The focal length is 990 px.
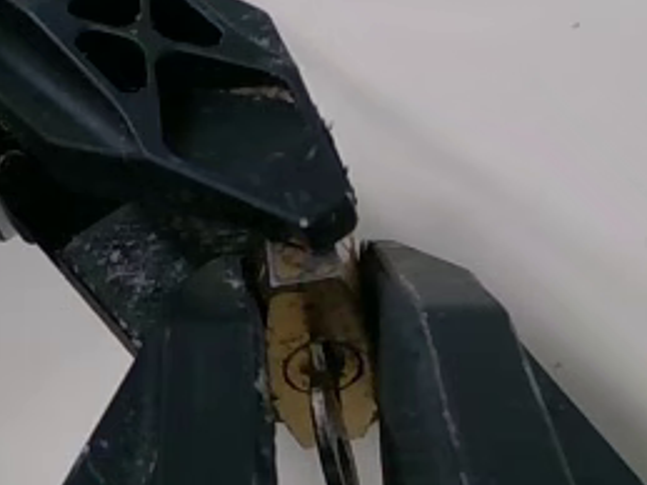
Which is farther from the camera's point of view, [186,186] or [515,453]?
[186,186]

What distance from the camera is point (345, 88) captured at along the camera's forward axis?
295 millimetres

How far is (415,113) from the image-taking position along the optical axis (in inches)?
10.89

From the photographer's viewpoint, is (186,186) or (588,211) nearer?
(186,186)

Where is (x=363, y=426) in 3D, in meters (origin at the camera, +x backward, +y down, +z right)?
(-0.097, 0.018, 0.004)

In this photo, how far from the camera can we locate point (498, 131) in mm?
260

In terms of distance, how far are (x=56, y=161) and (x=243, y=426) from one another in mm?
46

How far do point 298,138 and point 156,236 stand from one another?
4.1 cm

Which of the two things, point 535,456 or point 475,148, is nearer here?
point 535,456

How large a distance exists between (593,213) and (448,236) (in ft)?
0.113

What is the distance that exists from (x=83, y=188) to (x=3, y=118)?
0.051ft

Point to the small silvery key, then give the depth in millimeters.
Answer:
(333, 421), 96 millimeters

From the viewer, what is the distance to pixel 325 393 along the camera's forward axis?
9.5 cm

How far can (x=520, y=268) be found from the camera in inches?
9.22

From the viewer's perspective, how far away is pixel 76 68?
9.8 centimetres

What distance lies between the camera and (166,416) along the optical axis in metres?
0.068

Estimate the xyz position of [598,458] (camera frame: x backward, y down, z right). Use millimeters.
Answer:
(-71, 15, 19)

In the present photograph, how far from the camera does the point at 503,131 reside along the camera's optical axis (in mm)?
260
